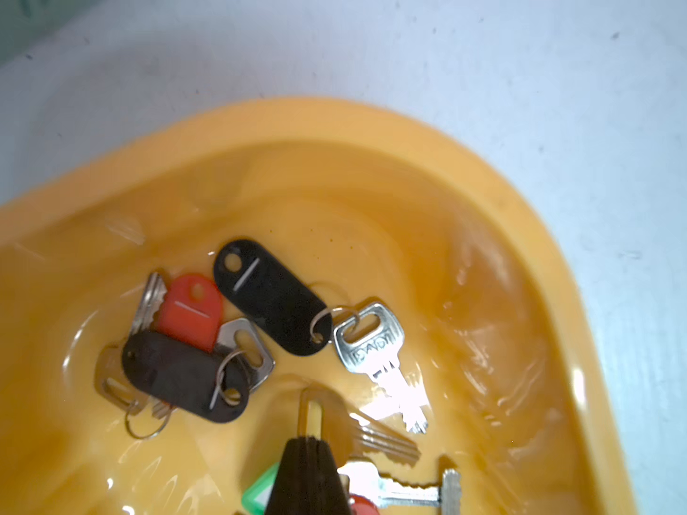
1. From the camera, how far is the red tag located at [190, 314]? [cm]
11.6 cm
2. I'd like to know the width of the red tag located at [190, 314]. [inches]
0.8 in
